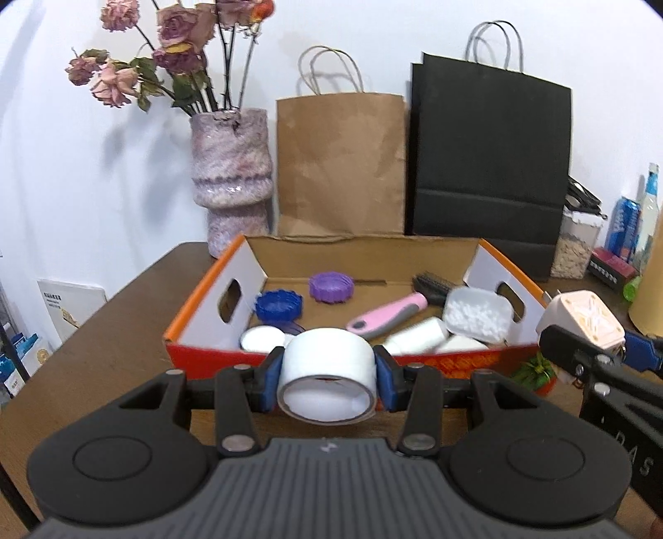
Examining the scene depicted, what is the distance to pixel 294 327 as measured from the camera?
304 mm

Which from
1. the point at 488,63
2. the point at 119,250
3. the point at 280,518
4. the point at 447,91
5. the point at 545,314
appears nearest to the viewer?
the point at 280,518

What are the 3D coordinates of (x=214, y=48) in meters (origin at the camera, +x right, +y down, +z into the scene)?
(-0.215, -0.423, 0.429)

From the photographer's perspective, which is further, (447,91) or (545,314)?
(447,91)

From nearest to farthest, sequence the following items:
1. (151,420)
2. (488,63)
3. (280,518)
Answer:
(280,518) → (151,420) → (488,63)

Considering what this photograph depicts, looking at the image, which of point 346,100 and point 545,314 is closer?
point 545,314

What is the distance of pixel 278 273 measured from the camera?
16.53 inches

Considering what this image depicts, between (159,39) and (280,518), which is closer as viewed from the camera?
(280,518)

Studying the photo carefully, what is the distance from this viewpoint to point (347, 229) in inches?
18.89

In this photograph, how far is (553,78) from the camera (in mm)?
376

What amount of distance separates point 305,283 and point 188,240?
34.7cm

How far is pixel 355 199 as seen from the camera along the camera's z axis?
0.462 m

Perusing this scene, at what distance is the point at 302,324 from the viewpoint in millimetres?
340

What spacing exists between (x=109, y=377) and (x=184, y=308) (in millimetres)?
132

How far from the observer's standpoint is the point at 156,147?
529mm

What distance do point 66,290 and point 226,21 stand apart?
934 millimetres

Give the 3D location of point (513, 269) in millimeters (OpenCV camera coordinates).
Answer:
(211, -9, 313)

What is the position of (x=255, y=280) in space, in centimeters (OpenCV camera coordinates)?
(-9.5, 0.4, 38.3)

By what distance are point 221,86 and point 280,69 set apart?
116 mm

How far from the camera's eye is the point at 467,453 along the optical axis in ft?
0.171

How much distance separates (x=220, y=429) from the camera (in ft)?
0.210

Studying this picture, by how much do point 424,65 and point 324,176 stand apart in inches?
8.99

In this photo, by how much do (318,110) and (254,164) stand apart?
0.434ft
